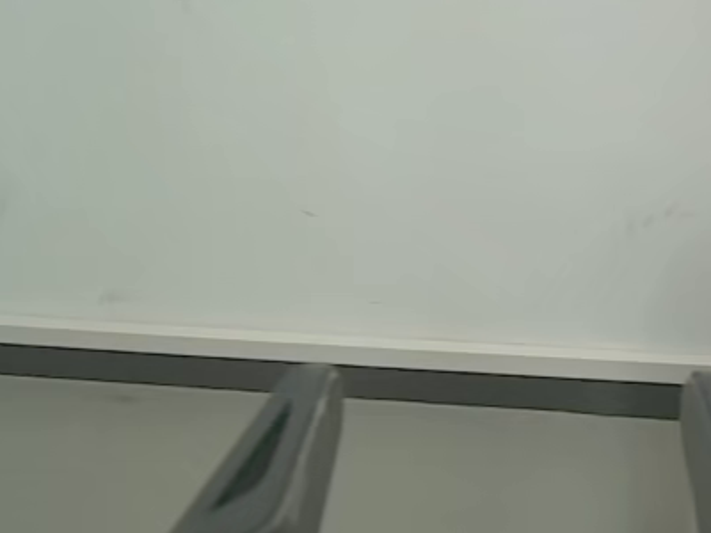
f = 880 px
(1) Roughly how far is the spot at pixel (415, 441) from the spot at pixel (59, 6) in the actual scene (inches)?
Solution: ~18.0 inches
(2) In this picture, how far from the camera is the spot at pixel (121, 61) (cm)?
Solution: ~73.5 centimetres
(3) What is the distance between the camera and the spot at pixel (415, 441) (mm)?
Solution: ~789 millimetres
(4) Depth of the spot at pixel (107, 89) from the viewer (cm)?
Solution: ~75.1 centimetres
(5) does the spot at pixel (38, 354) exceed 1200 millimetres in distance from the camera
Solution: Nope
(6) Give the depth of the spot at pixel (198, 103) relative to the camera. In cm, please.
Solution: ~73.6 centimetres
